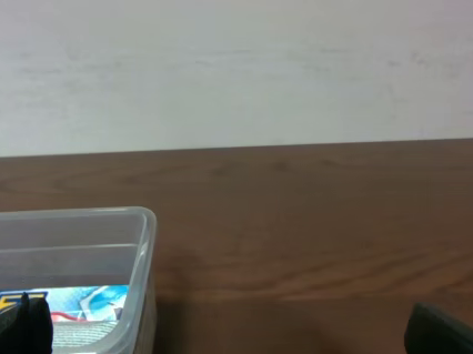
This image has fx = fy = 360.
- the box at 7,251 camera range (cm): 29.1
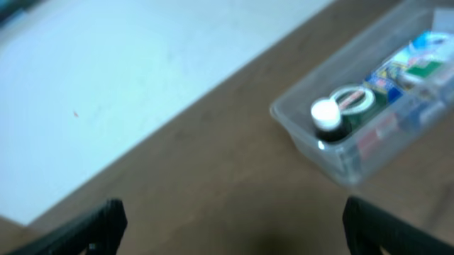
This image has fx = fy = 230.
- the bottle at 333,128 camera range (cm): 26.9
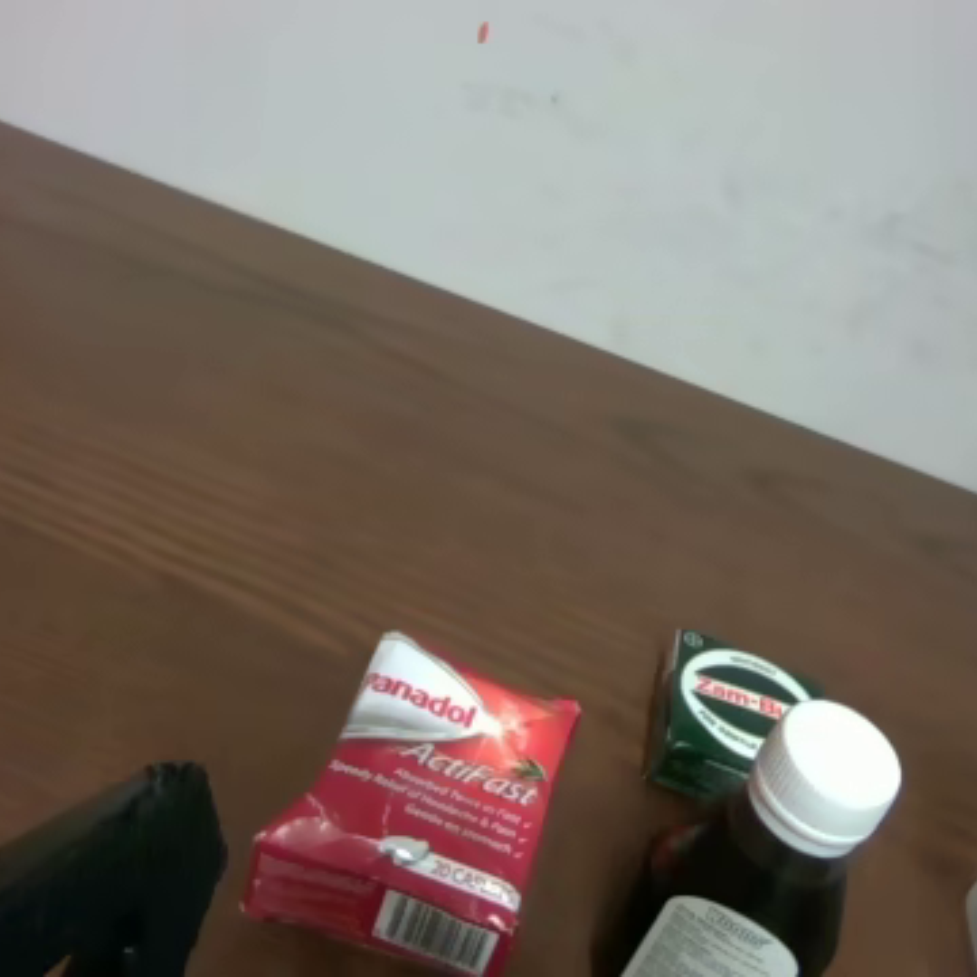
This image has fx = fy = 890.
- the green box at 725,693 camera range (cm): 33.3
